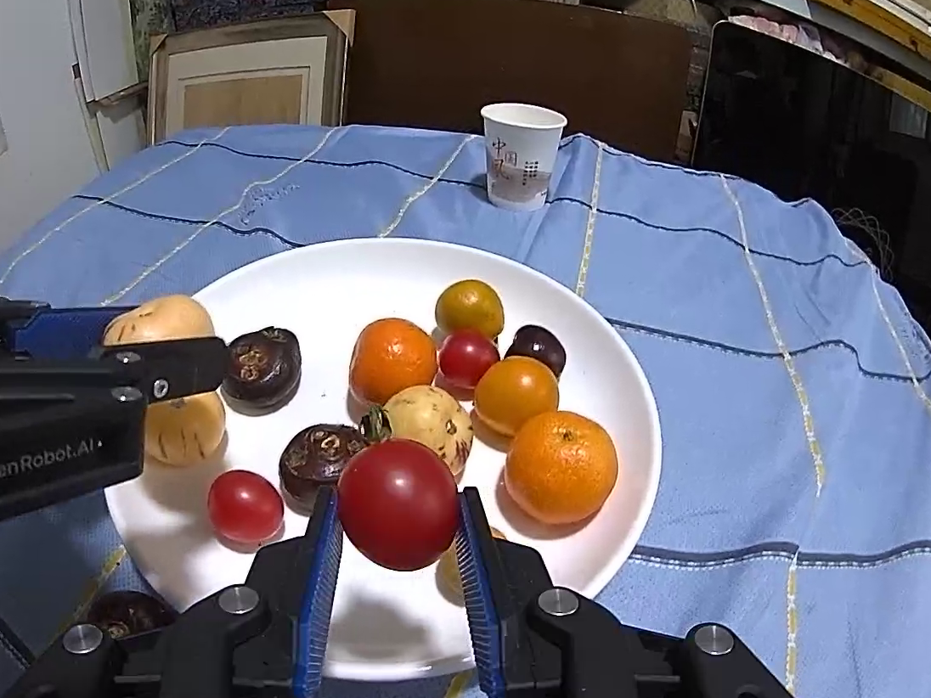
[request] If this photo were rotated 90 degrees counterclockwise, would the blue checked cloth located at (x=822, y=518) end up nearer the top or bottom?
[reply] top
[request] Measuring how far the paper cup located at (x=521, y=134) is from the tan round fruit located at (x=162, y=318), with the tape's end hooked on the tan round fruit located at (x=162, y=318), which way does the tape run across the photo: left or right?
[reply] right
[request] The left gripper takes the paper cup and the right gripper takes the red tomato located at (x=397, y=495), both held across their width. Which gripper is closed further, left arm or right arm?
[reply] right arm
[request] Should the camera swing left or right to bring the blue checked cloth located at (x=822, y=518) toward the centre of the view?
[reply] right
[request] If a robot asked for the rightmost of the paper cup and the tan round fruit located at (x=162, y=318) picked the paper cup, did it make a mistake?
[reply] no
[request] Using screen coordinates where y increases downward, is the dy needed to move a cursor from the paper cup to the red tomato located at (x=397, y=495) negative or positive?
[reply] positive
